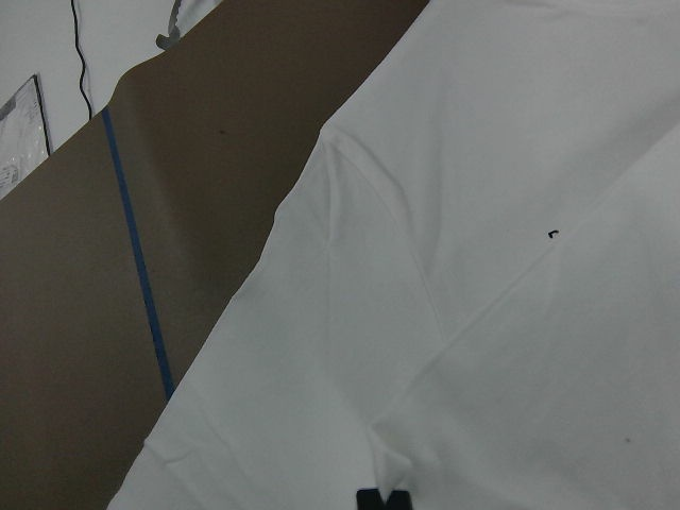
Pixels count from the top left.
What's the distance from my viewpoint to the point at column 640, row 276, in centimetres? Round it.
roughly 25 centimetres
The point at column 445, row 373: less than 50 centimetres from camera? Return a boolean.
true
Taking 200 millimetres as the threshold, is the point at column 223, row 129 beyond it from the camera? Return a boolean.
true
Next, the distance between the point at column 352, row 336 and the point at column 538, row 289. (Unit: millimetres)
roughly 118 millimetres
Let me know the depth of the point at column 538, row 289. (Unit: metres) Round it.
roughly 0.27 metres
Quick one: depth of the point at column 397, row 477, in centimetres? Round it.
roughly 22 centimetres
